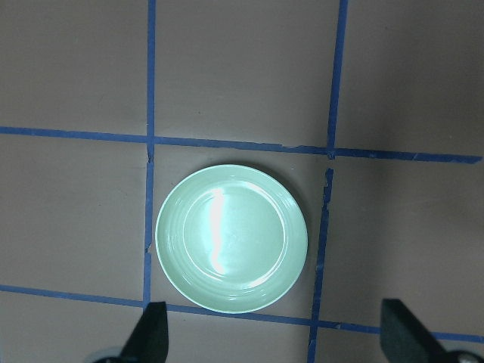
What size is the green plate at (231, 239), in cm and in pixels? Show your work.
Physical size ≈ 20.5 cm
Edge pixels: (155, 238), (307, 238)
Size in the image = 307 − 155 = 152 px
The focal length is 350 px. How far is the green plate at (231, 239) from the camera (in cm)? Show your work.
Depth = focal length × physical size / size in the image = 350 × 20.5 / 152 = 47.2 cm
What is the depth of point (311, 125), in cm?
45.4
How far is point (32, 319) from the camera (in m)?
0.54
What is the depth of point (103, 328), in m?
0.53
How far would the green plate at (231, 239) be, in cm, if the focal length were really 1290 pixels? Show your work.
Depth = focal length × physical size / size in the image = 1290 × 20.5 / 152 = 174.0 cm
